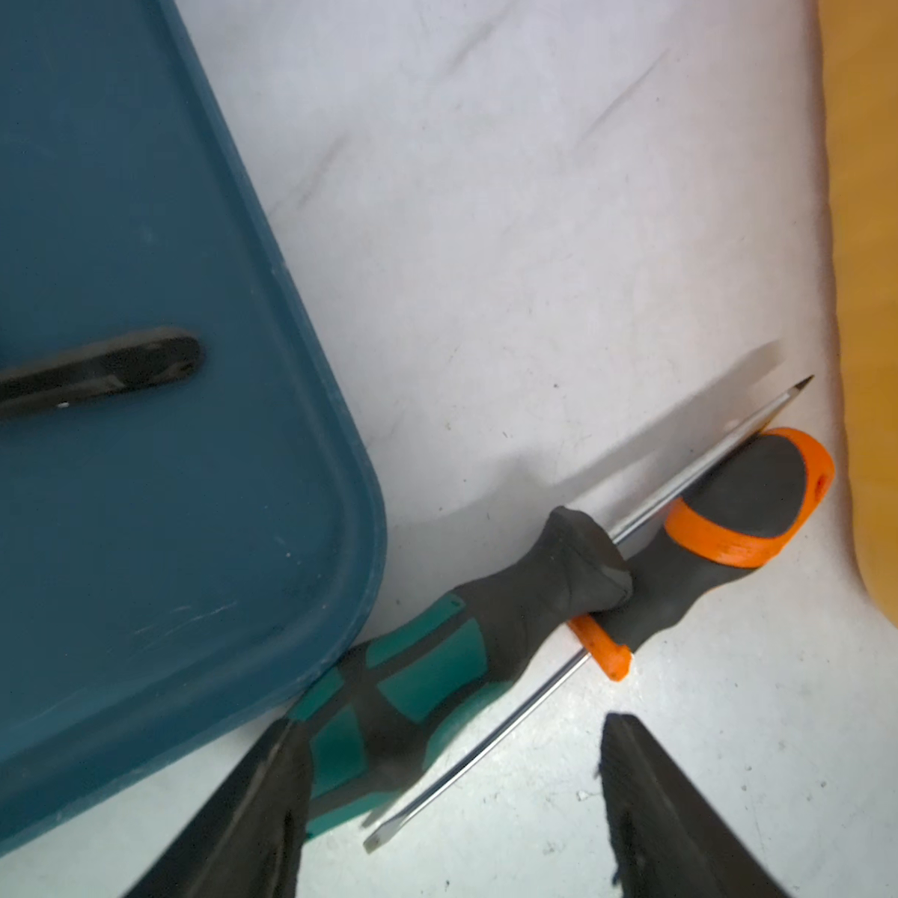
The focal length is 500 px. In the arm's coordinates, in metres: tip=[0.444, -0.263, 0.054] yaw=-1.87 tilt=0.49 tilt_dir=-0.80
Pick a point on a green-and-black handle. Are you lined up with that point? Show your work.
Green-and-black handle: at (438, 683)
Spot straight below the gripper: (432, 712)
Error right in the image ≈ 0.002 m
Error up in the image ≈ 0.005 m
Image right, in the arm's axes = (cos(yaw), sin(yaw)) = (cos(-1.87), sin(-1.87)) = (-0.295, -0.956)
Image up, in the arm's axes = (-sin(yaw), cos(yaw)) = (0.956, -0.295)
Move = error right × image right + error up × image up = 0.002 × (-0.295, -0.956) + 0.005 × (0.956, -0.295) = (0.004, -0.003) m
Target = tip + move = (0.444, -0.263) + (0.004, -0.003) = (0.448, -0.266) m
Length of the move = √(0.004² + (-0.003)²) = 0.005 m
Lined up (within 0.02 m)? 0.005 < 0.02, so yes
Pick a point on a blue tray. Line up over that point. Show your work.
Blue tray: at (10, 545)
Spot straight below the gripper: (432, 712)
Error right in the image ≈ -0.085 m
Error up in the image ≈ 0.031 m
Image right, in the arm's axes = (cos(yaw), sin(yaw)) = (cos(-1.87), sin(-1.87)) = (-0.295, -0.956)
Image up, in the arm's axes = (-sin(yaw), cos(yaw)) = (0.956, -0.295)
Move = error right × image right + error up × image up = -0.085 × (-0.295, -0.956) + 0.031 × (0.956, -0.295) = (0.055, 0.072) m
Target = tip + move = (0.444, -0.263) + (0.055, 0.072) = (0.499, -0.191) m
Length of the move = √(0.055² + 0.072²) = 0.091 m
Already lined up (within 0.02 m)? 0.091 ≥ 0.02, so no
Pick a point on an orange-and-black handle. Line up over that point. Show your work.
Orange-and-black handle: at (741, 506)
Spot straight below the gripper: (432, 712)
Error right in the image ≈ 0.078 m
Error up in the image ≈ 0.037 m
Image right, in the arm's axes = (cos(yaw), sin(yaw)) = (cos(-1.87), sin(-1.87)) = (-0.295, -0.956)
Image up, in the arm's axes = (-sin(yaw), cos(yaw)) = (0.956, -0.295)
Move = error right × image right + error up × image up = 0.078 × (-0.295, -0.956) + 0.037 × (0.956, -0.295) = (0.012, -0.085) m
Target = tip + move = (0.444, -0.263) + (0.012, -0.085) = (0.456, -0.348) m
Length of the move = √(0.012² + (-0.085)²) = 0.086 m
Already lined up (within 0.02 m)? 0.086 ≥ 0.02, so no
